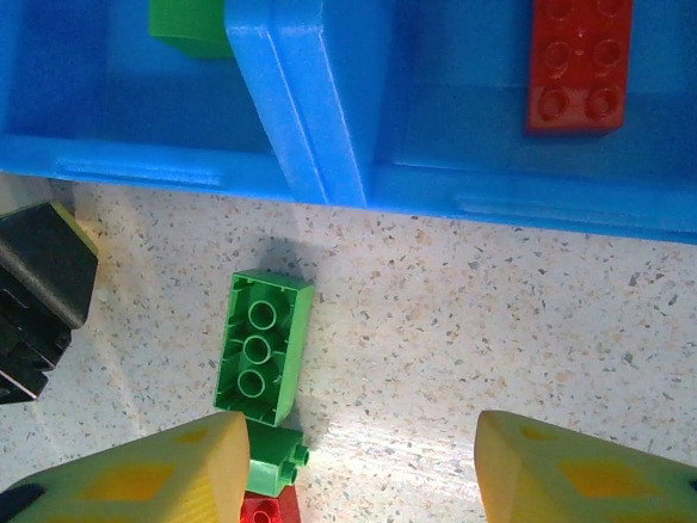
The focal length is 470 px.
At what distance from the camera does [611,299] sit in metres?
0.186

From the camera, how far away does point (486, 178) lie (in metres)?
0.142

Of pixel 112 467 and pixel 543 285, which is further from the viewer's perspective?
pixel 543 285

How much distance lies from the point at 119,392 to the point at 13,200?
0.374ft

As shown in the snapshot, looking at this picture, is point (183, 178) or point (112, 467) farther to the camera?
point (183, 178)

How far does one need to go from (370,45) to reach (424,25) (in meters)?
0.076

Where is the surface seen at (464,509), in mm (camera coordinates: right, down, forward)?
(53, 113, 210)

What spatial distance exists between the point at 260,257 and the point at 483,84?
0.125 m

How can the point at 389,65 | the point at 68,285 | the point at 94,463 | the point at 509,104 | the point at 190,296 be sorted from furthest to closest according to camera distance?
the point at 190,296
the point at 68,285
the point at 509,104
the point at 389,65
the point at 94,463

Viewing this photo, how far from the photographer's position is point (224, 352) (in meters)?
0.208

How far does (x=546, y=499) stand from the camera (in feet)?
0.201

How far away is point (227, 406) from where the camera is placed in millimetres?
211

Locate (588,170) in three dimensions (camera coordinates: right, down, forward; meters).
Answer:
(0.094, -0.036, 0.180)

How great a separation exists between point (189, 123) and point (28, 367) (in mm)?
126

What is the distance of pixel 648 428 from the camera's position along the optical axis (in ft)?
0.614

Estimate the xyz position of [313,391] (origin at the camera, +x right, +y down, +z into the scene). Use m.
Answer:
(-0.017, 0.062, 0.224)

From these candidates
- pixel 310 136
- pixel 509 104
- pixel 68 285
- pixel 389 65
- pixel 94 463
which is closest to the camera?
pixel 94 463

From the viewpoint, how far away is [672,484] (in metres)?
0.061

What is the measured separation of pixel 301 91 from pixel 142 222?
16.2 cm

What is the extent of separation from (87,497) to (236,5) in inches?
3.62

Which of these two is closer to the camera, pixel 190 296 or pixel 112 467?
pixel 112 467

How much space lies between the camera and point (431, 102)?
0.193 metres

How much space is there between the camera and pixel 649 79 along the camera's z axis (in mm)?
173
